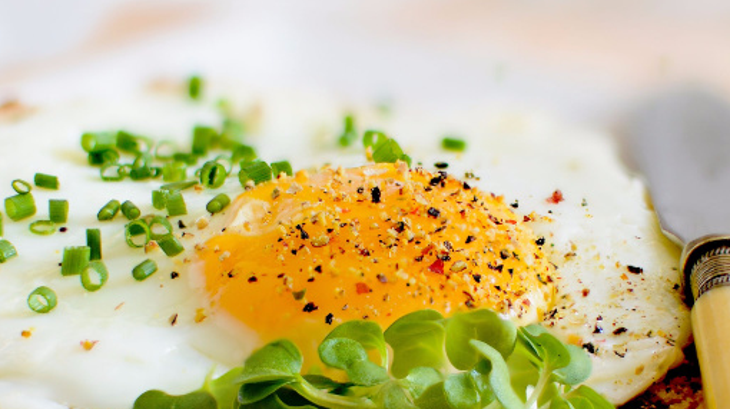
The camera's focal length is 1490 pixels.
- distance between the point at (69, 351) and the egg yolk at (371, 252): 4 cm.
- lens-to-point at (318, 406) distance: 18 cm.
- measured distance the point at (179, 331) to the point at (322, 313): 2 cm.
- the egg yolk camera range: 21 cm.
